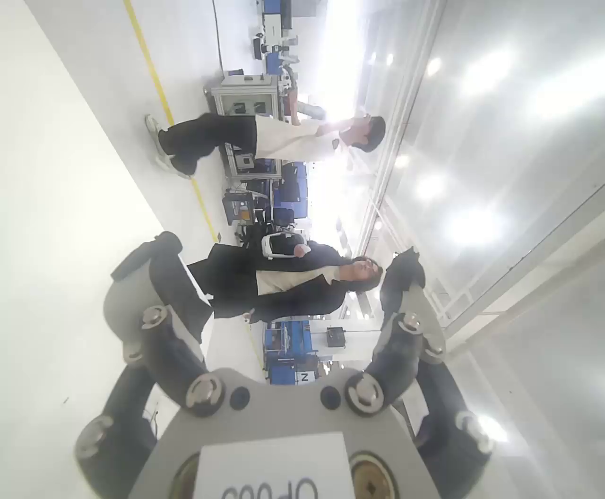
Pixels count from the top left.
Depth of the point at (489, 239) from the viewer? ~12.9 ft
Depth of the point at (439, 11) from the viewer? ~14.3 ft
Depth of the point at (323, 42) from the viewer? ~18.8 ft
Depth of the point at (136, 237) from the viewer? ~1.5 ft
Depth of the point at (371, 310) from the viewer? ~23.4 ft
Depth of the point at (388, 164) from the viewer? ~20.8 ft
